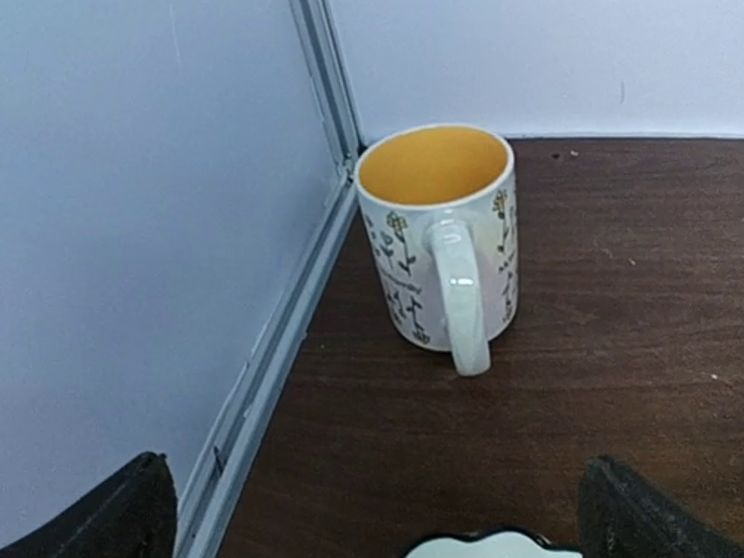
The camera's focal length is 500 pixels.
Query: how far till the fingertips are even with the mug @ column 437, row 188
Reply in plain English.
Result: 230 millimetres more.
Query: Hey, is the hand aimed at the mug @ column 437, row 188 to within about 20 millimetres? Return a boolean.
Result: False
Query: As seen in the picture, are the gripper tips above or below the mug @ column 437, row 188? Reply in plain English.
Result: The gripper tips appear below the mug @ column 437, row 188 in the picture.
